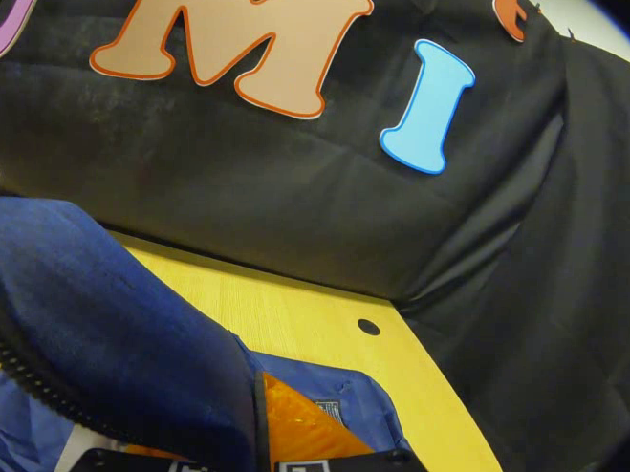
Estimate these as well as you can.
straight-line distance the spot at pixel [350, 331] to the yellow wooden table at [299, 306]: 11.0cm
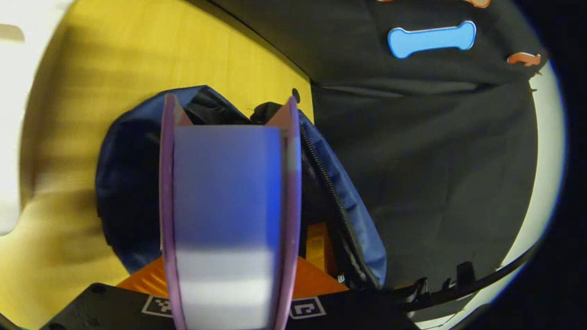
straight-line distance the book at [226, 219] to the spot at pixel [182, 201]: 1.5cm
